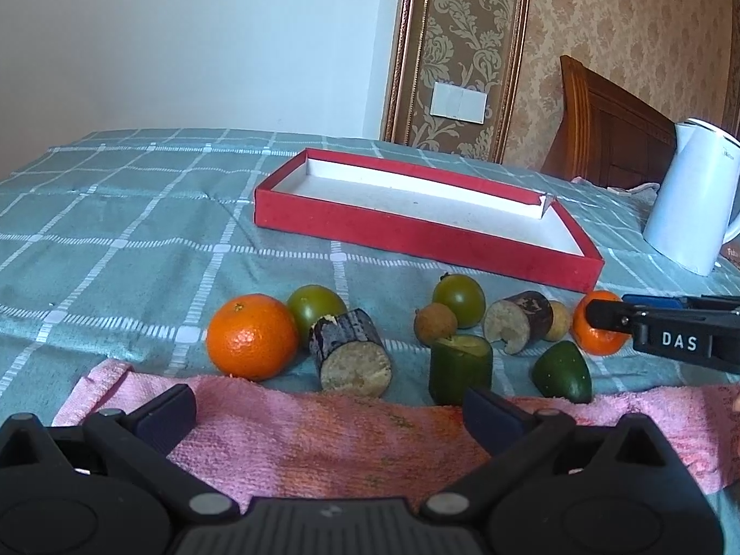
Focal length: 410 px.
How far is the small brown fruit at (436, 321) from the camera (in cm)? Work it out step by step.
Real size ≈ 2.5 cm
Edge pixels: (414, 331), (454, 314)
Apparent size = sqrt((454 - 414)^2 + (331 - 314)^2) = 43 px
Distance from the camera = focal length * real size / apparent size = 410 * 2.5 / 43 = 23.8 cm
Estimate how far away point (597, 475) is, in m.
0.058
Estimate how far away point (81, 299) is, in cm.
22.9
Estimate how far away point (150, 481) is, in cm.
6.4
